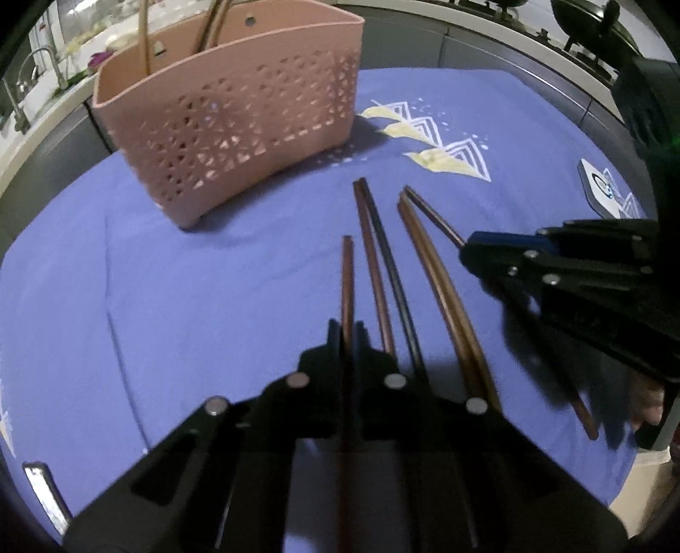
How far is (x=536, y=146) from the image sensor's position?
23.0cm

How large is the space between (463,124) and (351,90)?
0.15m

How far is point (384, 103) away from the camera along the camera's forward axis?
0.779 feet

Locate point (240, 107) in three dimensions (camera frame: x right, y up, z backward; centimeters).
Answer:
(-5.6, 8.8, -11.5)

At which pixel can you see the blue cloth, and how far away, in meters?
(169, 306), 0.129 meters

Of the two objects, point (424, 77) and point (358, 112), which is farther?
point (424, 77)

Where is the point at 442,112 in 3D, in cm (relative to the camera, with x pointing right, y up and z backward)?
(10.9, 17.4, -23.9)

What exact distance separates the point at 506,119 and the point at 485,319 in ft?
0.93

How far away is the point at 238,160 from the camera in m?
0.14

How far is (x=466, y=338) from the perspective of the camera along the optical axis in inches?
5.04

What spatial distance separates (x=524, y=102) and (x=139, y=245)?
54.4 centimetres

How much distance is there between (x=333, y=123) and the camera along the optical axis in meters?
0.17

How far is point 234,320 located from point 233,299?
0.039 feet

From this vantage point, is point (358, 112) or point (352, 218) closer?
point (352, 218)

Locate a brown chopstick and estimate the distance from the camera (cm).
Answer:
[347, 276], 14.2 cm

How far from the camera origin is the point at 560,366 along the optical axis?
11.9 cm

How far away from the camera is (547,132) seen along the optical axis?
0.26 metres

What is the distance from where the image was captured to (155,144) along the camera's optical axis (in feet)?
0.32

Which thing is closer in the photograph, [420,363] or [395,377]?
[395,377]

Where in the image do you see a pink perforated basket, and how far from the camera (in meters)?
(238, 115), 0.118 meters
